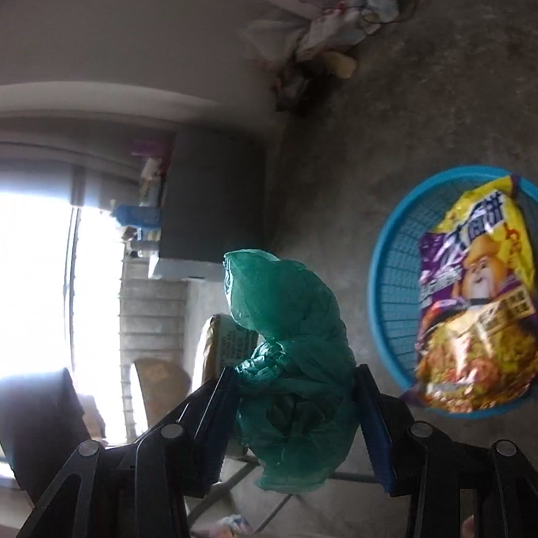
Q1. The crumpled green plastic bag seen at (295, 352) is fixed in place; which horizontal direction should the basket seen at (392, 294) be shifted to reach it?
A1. left

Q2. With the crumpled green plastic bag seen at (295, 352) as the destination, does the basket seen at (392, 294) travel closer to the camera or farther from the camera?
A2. closer

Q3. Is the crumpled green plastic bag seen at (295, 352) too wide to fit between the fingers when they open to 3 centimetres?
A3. yes

